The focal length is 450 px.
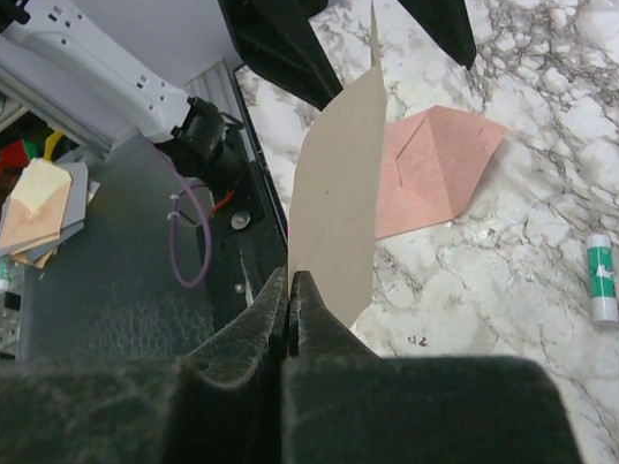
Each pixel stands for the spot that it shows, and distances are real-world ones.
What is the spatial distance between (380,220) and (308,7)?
32.7 centimetres

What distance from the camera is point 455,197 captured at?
19.97 inches

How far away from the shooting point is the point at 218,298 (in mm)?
602

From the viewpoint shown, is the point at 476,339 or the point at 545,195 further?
the point at 545,195

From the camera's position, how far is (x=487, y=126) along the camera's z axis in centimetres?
51.0

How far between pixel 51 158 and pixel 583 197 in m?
2.423

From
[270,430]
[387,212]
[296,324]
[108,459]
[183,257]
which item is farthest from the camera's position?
[183,257]

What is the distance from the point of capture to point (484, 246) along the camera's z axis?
1.547 feet

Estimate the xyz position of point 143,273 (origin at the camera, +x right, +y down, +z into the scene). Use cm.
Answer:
(-25.3, 6.3, 69.0)

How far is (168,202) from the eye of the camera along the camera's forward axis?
73.7 cm

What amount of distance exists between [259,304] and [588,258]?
1.359 ft

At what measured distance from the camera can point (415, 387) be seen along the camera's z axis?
0.033 meters

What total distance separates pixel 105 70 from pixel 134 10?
0.329m

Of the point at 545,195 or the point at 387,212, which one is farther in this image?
the point at 387,212

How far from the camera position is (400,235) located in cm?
52.3

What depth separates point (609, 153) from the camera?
1.488 feet

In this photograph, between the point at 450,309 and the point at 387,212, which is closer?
the point at 450,309

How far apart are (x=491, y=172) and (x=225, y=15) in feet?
1.250

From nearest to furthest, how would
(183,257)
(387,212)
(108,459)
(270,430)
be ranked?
(108,459)
(270,430)
(387,212)
(183,257)

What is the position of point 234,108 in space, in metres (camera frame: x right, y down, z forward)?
(-0.128, -0.211, 0.770)

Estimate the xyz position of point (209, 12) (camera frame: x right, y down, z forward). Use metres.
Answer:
(-0.175, -0.384, 0.775)

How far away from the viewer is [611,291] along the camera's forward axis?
38.5 cm

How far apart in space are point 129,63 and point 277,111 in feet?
0.874
